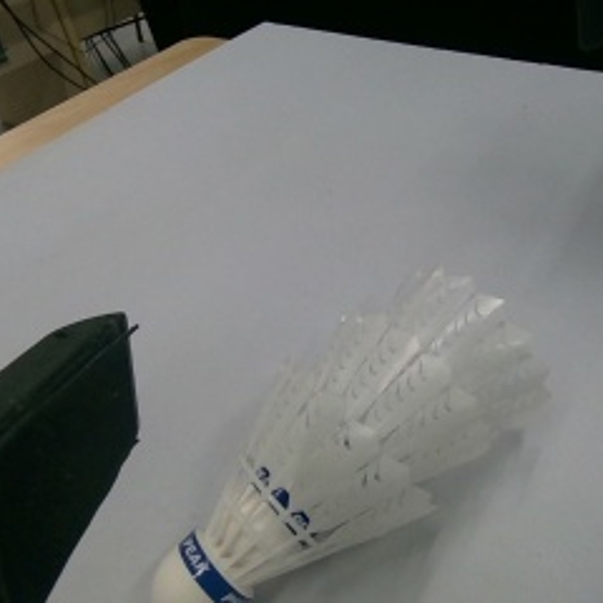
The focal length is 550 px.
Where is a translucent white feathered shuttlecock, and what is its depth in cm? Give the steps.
Position in the image: (425, 378)
Edge pixels: (274, 389), (393, 526)
Size in pixels = sqrt((393 - 274)^2 + (526 - 389)^2) = 181 px
True size: about 5.3 cm
Distance from the camera = focal length * true size / size in pixels = 550 * 5.3 / 181 = 16.1 cm
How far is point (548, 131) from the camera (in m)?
0.340
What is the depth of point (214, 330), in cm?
24.9
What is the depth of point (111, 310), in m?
0.265
